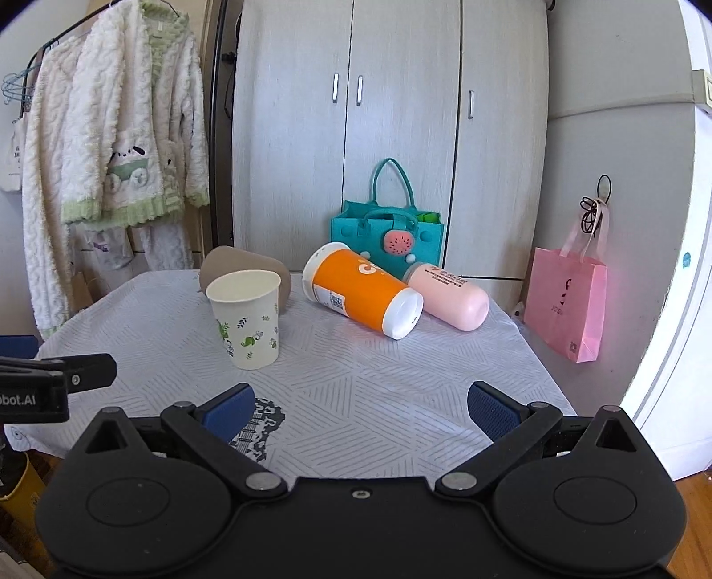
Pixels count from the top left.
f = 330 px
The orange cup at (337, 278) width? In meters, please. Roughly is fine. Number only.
0.07

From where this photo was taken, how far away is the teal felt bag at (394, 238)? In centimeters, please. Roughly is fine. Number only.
81

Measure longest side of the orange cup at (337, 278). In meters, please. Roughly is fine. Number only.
0.15

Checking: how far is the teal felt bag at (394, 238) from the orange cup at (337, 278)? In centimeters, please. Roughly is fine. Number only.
46

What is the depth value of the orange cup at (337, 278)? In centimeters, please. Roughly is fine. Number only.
38

